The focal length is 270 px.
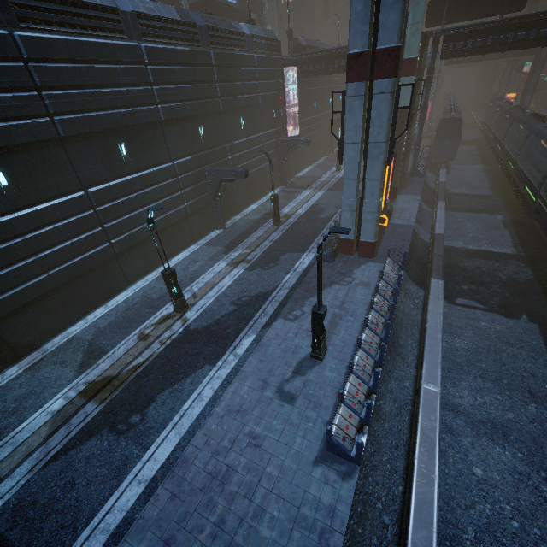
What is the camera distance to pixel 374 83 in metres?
12.2

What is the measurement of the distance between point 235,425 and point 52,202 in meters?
12.5

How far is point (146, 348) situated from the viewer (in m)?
12.5

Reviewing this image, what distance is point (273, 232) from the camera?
847 inches

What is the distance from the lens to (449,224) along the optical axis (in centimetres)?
2211

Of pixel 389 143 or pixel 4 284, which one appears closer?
pixel 4 284

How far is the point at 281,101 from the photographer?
28797 millimetres

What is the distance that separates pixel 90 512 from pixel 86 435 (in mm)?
2468

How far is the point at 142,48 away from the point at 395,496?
22.5 metres

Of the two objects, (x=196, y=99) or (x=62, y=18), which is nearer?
(x=62, y=18)

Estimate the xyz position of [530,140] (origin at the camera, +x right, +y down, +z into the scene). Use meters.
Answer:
(21.07, -10.90, 22.44)

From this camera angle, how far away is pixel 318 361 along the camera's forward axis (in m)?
10.9

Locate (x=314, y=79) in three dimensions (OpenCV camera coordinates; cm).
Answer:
(524, -2449, 3459)

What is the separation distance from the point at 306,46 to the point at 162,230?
2942 centimetres

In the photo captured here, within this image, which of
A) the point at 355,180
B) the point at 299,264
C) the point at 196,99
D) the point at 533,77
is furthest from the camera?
the point at 533,77

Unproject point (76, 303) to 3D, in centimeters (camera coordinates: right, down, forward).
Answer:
(-1030, 159, 1430)

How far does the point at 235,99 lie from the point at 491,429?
83.3 feet

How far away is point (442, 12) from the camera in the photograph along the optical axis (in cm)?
2600

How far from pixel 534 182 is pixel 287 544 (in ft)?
83.9

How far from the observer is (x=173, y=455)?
8516 mm

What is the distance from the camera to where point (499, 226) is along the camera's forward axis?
69.2 ft

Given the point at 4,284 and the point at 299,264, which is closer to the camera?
the point at 4,284

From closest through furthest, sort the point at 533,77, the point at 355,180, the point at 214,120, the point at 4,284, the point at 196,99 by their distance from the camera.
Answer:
the point at 4,284 < the point at 355,180 < the point at 196,99 < the point at 214,120 < the point at 533,77
